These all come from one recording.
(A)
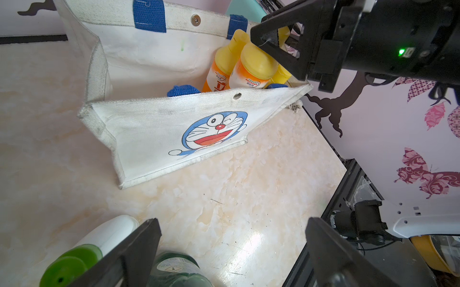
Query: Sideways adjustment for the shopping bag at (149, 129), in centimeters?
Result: Left: 9.2 cm
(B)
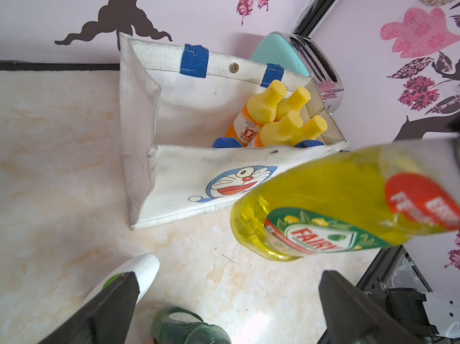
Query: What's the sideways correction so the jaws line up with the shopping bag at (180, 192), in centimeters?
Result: Left: 6.3 cm
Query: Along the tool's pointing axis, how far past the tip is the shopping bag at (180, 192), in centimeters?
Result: Approximately 17.3 cm
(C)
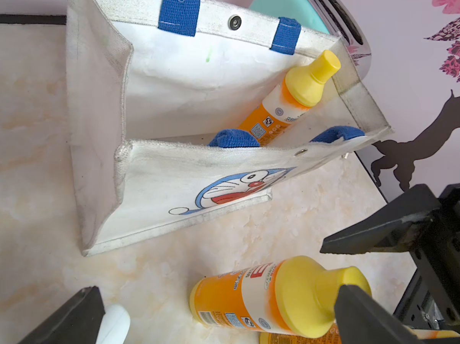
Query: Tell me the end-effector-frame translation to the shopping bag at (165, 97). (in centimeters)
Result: Left: 6.4 cm, up: 0.7 cm and forward: 25.6 cm
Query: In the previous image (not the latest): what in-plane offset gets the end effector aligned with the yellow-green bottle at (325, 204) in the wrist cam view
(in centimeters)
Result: Right: 5.9 cm and up: 1.8 cm
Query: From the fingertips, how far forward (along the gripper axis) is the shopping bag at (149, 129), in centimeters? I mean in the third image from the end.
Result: Approximately 10.3 cm
